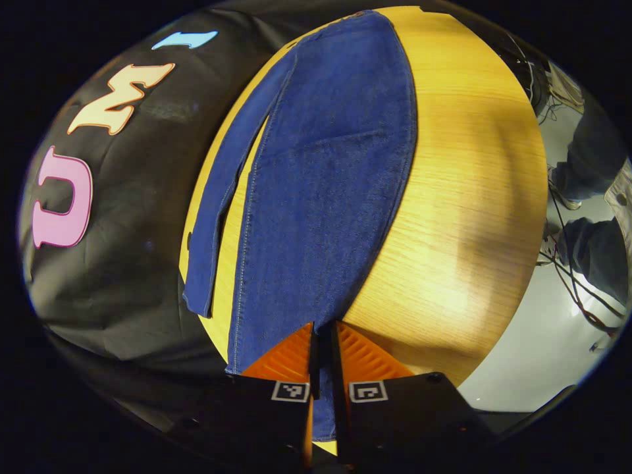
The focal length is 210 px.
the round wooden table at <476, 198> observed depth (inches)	3.1
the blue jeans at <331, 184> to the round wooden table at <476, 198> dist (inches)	3.8
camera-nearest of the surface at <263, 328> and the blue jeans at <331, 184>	blue jeans at <331, 184>
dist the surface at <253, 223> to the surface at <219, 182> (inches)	8.3
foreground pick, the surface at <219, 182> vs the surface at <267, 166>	surface at <267, 166>
